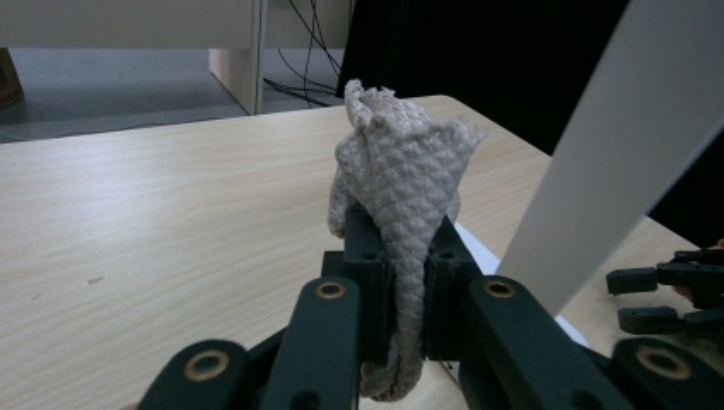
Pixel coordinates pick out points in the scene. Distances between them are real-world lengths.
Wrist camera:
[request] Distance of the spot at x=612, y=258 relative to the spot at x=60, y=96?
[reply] Around 2.052 meters
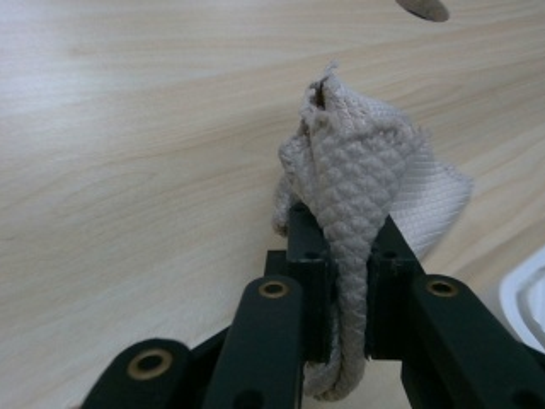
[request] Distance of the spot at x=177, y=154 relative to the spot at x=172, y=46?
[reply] Around 0.075 meters
